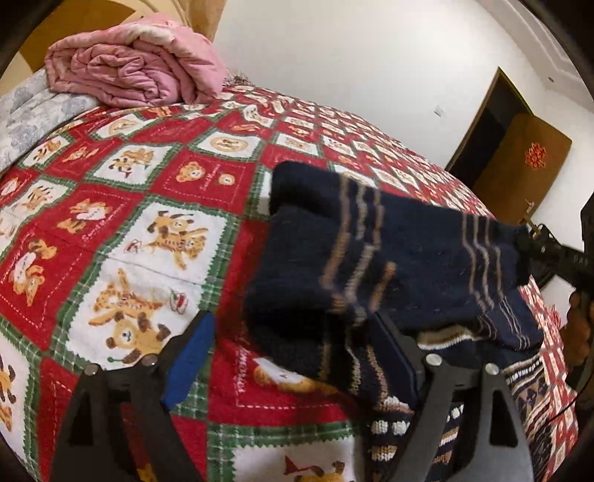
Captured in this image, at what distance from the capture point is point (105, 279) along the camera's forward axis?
0.104m

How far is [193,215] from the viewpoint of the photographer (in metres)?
0.173

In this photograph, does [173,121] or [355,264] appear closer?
[355,264]

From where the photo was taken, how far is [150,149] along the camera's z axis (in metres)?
0.214

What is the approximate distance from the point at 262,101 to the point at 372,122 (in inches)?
59.62

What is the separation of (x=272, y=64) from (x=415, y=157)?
1235mm

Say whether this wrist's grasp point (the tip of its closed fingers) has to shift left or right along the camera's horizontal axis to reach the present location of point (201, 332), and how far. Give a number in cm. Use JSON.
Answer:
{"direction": "left", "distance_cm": 3.9}

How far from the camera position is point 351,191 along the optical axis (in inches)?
6.80

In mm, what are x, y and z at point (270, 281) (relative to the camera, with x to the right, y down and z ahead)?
(-10, 14, 114)

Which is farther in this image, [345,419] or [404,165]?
[404,165]

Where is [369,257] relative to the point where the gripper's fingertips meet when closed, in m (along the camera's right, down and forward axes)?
(0.049, -0.032, 0.003)

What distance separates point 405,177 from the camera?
49.9 centimetres

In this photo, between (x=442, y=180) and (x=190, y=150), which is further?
(x=442, y=180)

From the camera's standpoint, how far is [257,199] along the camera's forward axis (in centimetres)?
21.4

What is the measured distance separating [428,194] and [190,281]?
56.6cm

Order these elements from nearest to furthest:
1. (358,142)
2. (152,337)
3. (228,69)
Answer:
(152,337), (358,142), (228,69)

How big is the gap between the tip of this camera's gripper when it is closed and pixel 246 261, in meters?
0.050

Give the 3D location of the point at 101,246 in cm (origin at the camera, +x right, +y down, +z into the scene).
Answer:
(-13.2, -0.5, 11.8)

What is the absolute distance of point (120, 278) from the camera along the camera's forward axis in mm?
109

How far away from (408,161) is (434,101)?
5.289ft

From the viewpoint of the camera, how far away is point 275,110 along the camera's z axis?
0.524 meters

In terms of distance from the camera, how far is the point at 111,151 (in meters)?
0.192

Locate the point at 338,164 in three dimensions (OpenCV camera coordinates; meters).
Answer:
(0.079, -0.144, 0.345)

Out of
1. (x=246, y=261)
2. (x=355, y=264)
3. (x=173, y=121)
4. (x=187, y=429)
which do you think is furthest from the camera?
(x=173, y=121)

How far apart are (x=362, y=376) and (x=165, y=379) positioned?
0.322 feet

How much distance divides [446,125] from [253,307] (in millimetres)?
2511

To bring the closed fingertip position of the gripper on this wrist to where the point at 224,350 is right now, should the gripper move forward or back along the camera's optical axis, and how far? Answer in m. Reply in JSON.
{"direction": "back", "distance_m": 0.025}
